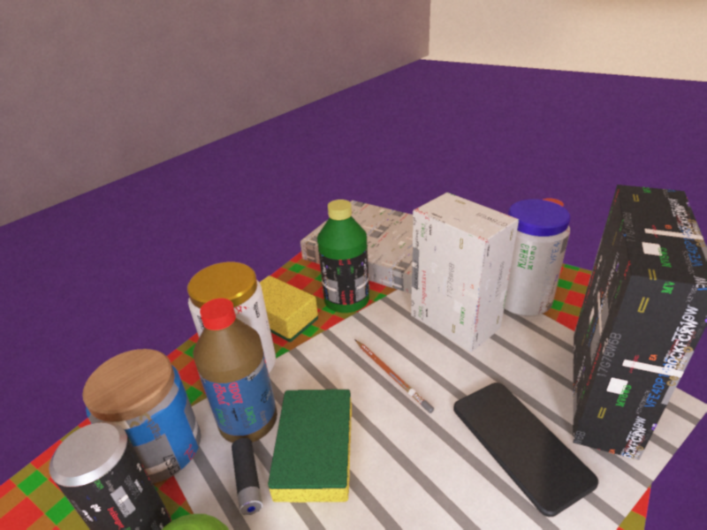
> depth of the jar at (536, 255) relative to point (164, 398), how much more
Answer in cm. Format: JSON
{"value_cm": 14.3}
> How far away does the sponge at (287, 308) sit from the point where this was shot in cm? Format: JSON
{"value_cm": 61.4}
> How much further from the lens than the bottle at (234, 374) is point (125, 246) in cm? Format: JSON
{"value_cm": 173.7}
